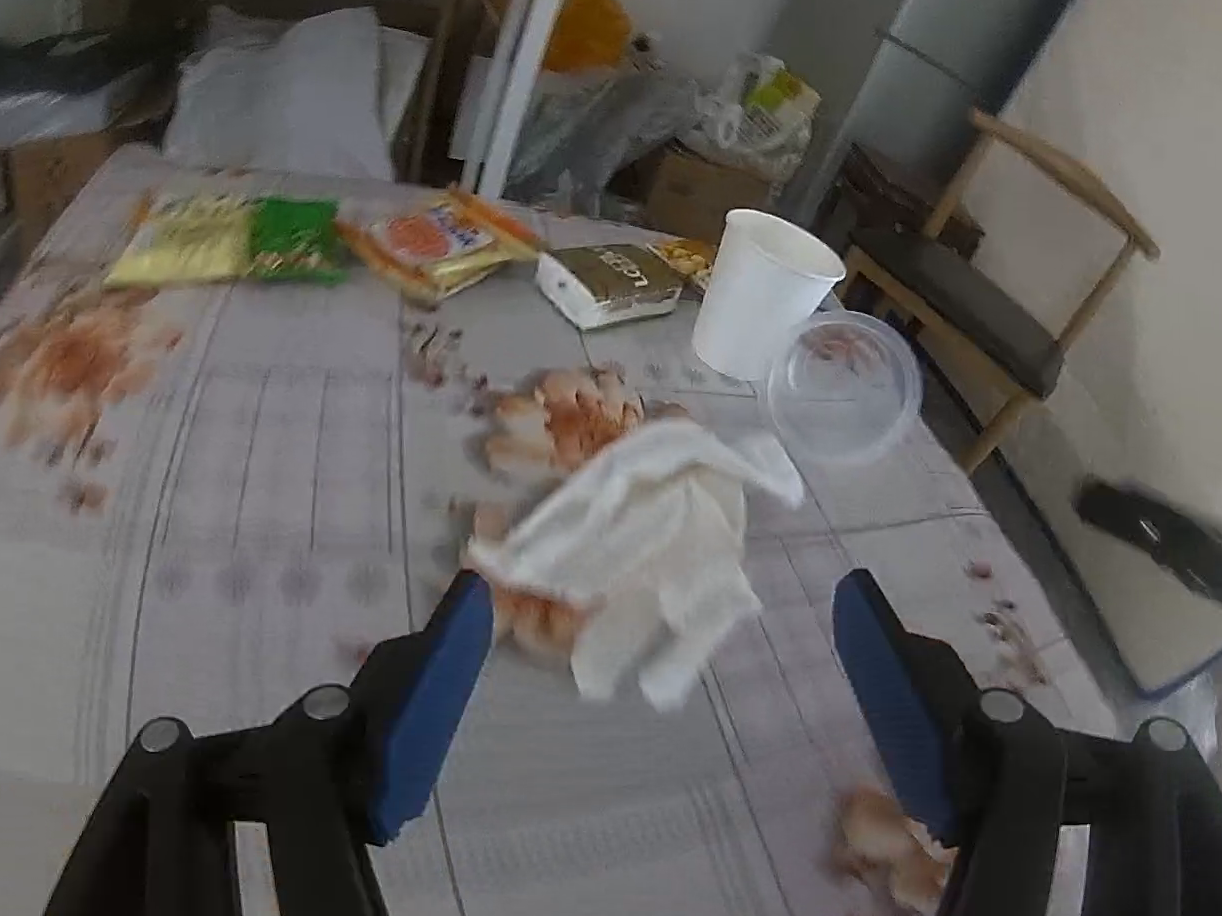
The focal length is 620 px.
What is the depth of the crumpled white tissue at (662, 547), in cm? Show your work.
Physical size: about 8.2 cm
Endpoints: (590, 461), (732, 631)
Size in the image = sqrt((732 - 590)^2 + (631 - 461)^2) = 222 px
Distance = focal length * physical size / size in the image = 620 * 8.2 / 222 = 22.9 cm
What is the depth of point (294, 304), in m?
0.276
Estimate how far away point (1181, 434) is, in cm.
96.7
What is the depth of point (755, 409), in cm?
35.0
